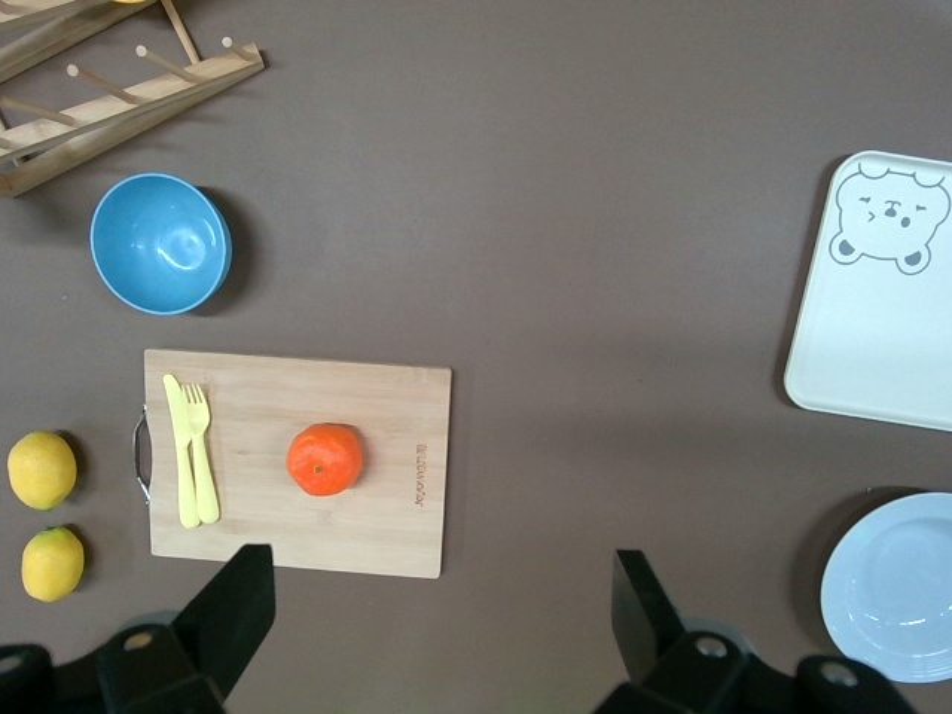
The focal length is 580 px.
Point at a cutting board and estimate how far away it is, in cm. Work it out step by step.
Position in the image: (381, 527)
Opposite edges: (151, 454), (445, 473)
Apparent size = √((445 - 151)² + (473 - 454)²) = 295 px
Real size ≈ 32.6 cm
Distance from the camera = focal length × real size / apparent size = 580 × 32.6 / 295 = 64.1 cm
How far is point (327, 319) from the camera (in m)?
0.62
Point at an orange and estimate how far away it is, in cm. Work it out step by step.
Position in the image: (325, 454)
Opposite edges: (286, 459), (362, 459)
Apparent size = 362 - 286 = 76 px
Real size ≈ 7.5 cm
Distance from the camera = focal length × real size / apparent size = 580 × 7.5 / 76 = 57.2 cm
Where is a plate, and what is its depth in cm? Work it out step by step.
Position in the image: (870, 350)
Opposite edges: (866, 416), (904, 156)
Apparent size = √((904 - 866)² + (416 - 156)²) = 263 px
Real size ≈ 26.9 cm
Distance from the camera = focal length × real size / apparent size = 580 × 26.9 / 263 = 59.3 cm
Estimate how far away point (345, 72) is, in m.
0.58
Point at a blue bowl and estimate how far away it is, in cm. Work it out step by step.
Position in the image: (159, 238)
Opposite edges: (112, 290), (205, 197)
Apparent size = √((205 - 112)² + (290 - 197)²) = 132 px
Real size ≈ 13.2 cm
Distance from the camera = focal length × real size / apparent size = 580 × 13.2 / 132 = 58.0 cm
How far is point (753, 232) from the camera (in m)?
0.59
